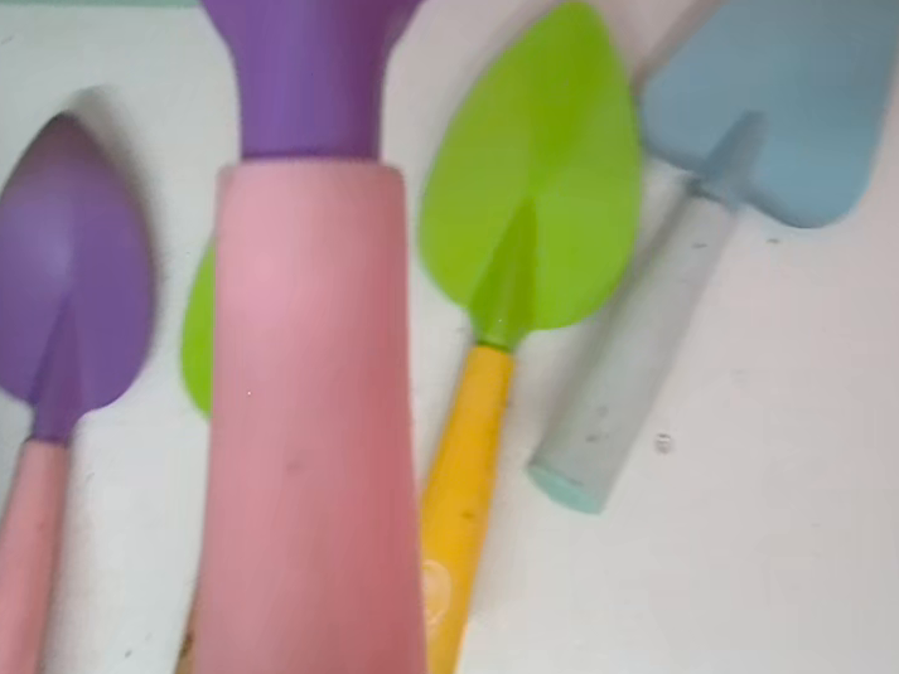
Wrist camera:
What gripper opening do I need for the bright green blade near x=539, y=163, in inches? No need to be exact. 3 inches
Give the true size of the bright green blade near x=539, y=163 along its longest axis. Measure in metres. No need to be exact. 0.11 metres
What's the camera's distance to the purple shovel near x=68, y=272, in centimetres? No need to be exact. 32 centimetres
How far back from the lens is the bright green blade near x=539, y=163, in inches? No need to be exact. 12 inches
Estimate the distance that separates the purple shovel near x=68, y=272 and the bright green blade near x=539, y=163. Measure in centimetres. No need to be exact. 18 centimetres
